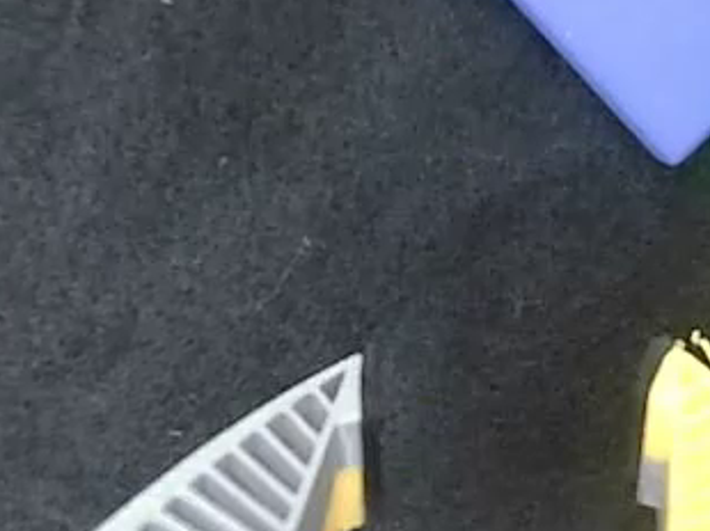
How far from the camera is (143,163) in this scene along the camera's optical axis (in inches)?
5.47

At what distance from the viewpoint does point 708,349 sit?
5.51 inches

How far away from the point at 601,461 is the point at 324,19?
71mm

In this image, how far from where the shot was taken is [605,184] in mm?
136

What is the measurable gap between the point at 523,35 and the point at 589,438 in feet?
0.185

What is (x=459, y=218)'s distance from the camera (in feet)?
0.453

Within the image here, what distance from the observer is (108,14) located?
0.135 m

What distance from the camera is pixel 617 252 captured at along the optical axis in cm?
13.8

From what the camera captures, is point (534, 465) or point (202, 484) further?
point (534, 465)

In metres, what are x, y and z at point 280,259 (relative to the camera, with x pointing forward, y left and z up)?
(0.141, 0.010, 0.001)

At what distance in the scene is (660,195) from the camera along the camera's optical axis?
136 millimetres

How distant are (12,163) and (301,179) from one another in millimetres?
38

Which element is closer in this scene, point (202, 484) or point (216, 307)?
point (202, 484)

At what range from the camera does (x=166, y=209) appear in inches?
5.52

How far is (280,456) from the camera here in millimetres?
113

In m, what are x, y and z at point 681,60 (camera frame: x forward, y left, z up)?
(0.125, -0.040, 0.025)

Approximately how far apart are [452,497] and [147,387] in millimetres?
45

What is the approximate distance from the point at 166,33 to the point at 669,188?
0.069m

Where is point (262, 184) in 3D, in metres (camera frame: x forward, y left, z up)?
(0.139, 0.012, 0.011)

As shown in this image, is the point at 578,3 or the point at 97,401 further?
the point at 97,401
